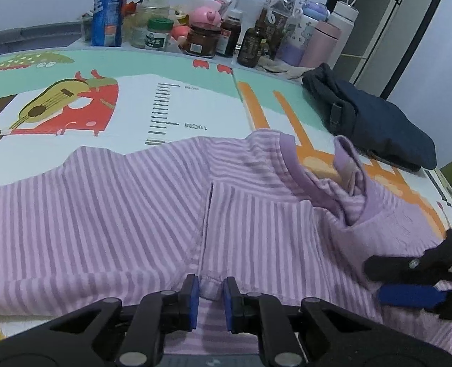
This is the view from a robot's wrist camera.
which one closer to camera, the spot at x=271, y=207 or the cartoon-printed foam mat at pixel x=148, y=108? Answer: the spot at x=271, y=207
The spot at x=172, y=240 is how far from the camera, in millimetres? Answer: ~185 mm
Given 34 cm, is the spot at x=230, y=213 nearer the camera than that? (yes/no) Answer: yes
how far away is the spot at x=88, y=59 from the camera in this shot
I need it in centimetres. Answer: ~40.5 cm
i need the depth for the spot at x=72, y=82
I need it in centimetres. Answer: ~34.0 cm
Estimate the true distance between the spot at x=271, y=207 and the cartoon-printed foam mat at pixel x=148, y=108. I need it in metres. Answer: ~0.207 m
